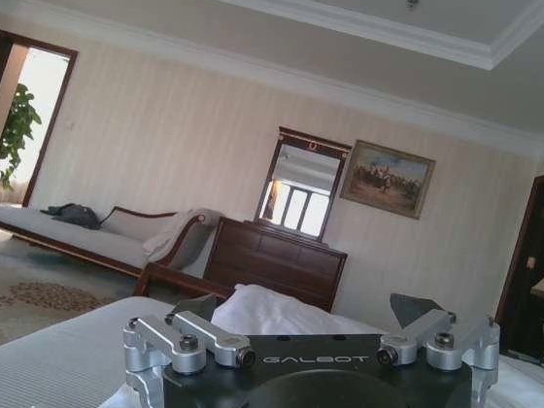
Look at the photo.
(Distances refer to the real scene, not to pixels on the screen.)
The distance from pixel (528,19) to pixel (431,254) is 210cm.
The 3D distance between pixel (289,122) and pixel (435,54) comes to 151cm.
Between pixel (435,54) and pixel (129,151), the one lying at greater depth is pixel (129,151).
Measured from the camera, pixel (442,54) is 282cm away.
